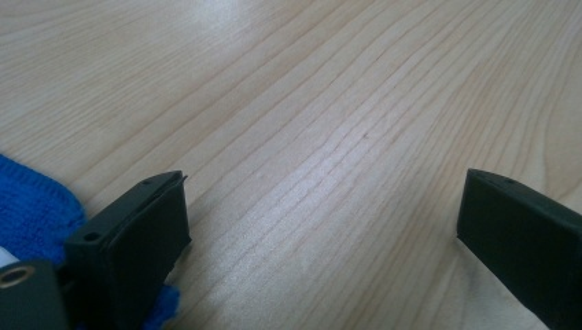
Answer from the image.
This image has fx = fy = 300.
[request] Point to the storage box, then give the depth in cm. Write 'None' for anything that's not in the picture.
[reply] None
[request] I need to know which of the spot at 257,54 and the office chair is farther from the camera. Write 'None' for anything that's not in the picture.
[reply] None
